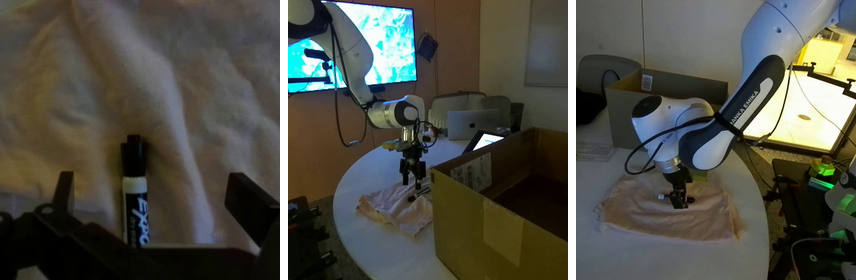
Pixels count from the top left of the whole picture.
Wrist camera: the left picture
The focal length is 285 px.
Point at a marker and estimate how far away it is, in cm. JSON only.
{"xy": [135, 195], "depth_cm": 20.3}
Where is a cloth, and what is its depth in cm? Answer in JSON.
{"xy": [158, 98], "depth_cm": 19.5}
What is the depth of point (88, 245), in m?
0.087
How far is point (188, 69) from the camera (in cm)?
19.3
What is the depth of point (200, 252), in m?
0.094
